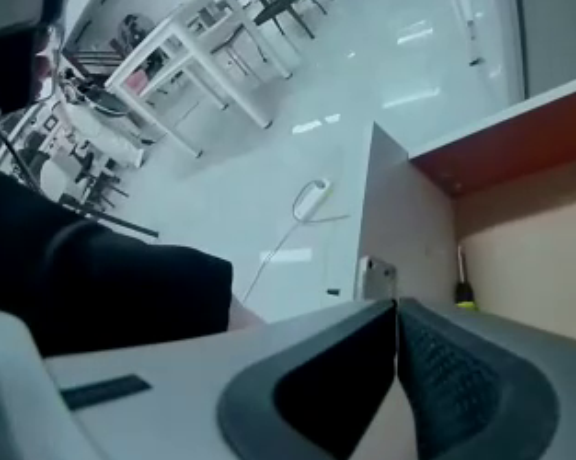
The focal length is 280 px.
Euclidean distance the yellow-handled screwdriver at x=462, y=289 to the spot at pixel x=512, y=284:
2.0 inches
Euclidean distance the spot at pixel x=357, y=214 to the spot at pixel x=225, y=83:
61.2 inches
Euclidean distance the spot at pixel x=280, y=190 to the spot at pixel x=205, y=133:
52.7 inches
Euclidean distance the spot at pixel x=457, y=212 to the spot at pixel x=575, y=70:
22.5 inches
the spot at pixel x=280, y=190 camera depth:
52.9 inches
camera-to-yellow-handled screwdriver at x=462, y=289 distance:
9.7 inches
